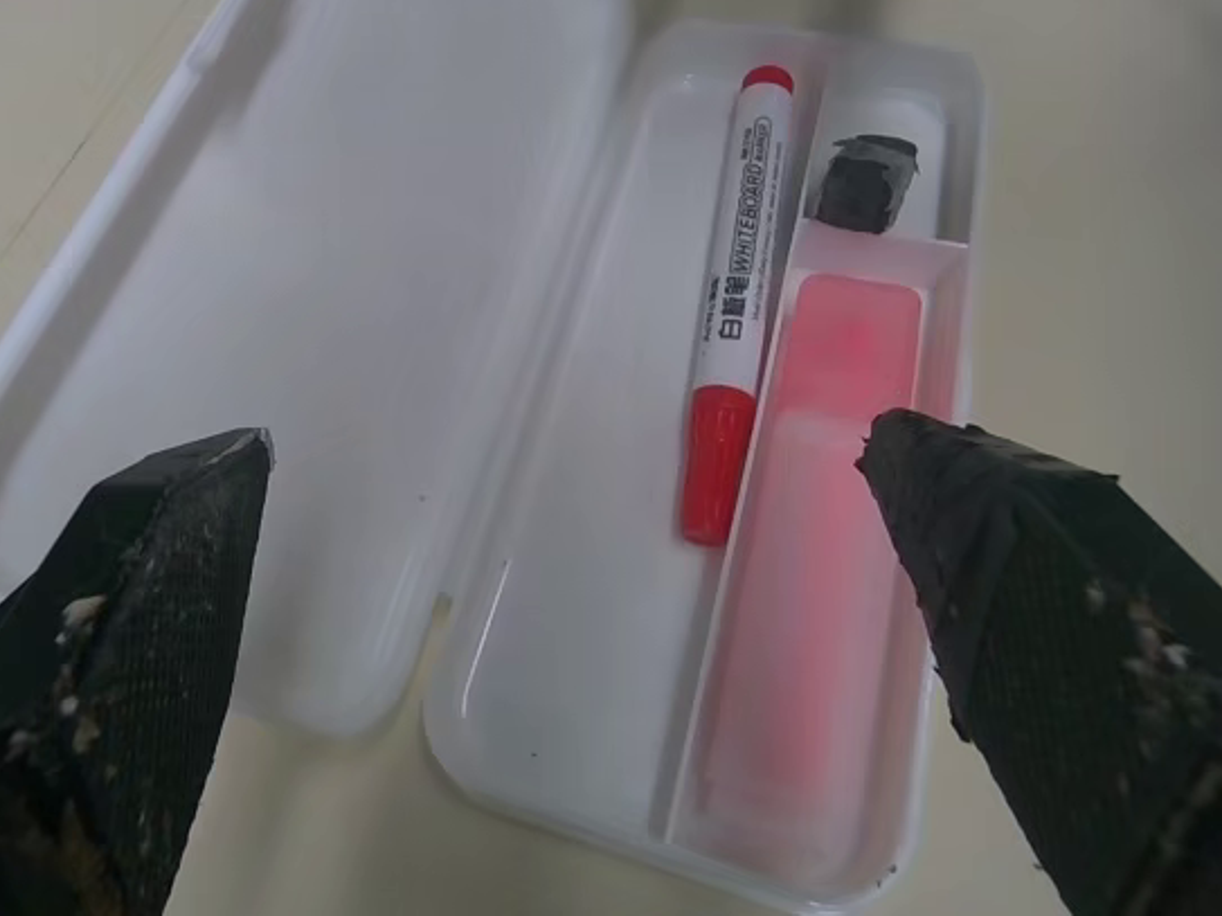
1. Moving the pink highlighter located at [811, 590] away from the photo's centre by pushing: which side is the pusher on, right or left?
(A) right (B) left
(B)
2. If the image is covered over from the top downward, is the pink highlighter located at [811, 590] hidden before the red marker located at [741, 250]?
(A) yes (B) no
(B)
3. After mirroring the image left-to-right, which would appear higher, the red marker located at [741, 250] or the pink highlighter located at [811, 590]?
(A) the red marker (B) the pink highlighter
(A)
